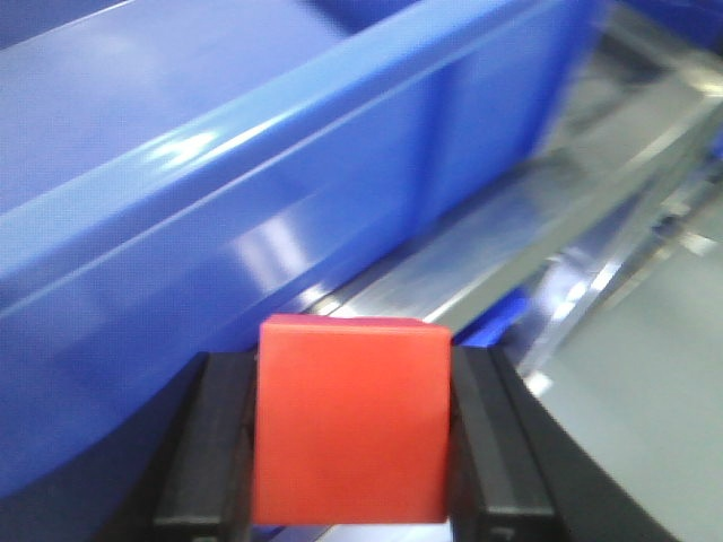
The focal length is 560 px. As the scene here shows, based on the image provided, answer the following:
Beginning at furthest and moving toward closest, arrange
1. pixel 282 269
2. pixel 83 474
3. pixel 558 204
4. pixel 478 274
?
pixel 558 204, pixel 478 274, pixel 282 269, pixel 83 474

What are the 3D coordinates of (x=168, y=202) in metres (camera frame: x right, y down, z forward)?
(-0.048, -0.012, 0.151)

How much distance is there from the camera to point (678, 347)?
48.90 inches

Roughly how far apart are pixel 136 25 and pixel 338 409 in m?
0.421

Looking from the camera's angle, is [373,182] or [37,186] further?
[37,186]

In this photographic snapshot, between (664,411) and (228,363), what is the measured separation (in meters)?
1.308

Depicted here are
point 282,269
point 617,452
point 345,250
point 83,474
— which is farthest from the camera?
point 617,452

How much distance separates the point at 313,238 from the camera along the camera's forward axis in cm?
23.1

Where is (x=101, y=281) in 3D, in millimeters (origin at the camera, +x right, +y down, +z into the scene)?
(-71, 10, 163)

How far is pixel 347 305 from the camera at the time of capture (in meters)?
0.294

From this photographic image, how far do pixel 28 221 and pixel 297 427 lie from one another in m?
0.090

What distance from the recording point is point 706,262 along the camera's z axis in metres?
1.349

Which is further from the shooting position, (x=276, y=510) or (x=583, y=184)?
(x=583, y=184)

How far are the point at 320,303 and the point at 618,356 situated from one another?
1190 mm

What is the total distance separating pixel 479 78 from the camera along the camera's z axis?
236 millimetres

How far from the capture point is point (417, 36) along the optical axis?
177 millimetres

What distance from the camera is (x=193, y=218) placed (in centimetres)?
17.2

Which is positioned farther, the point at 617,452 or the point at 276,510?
the point at 617,452

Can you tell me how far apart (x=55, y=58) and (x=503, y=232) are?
34.4cm

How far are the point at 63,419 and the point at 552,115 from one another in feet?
0.915

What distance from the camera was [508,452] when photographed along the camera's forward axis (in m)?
0.083

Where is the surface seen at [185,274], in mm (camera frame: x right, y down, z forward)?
(-54, 9, 188)

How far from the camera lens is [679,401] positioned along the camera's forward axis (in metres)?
1.173
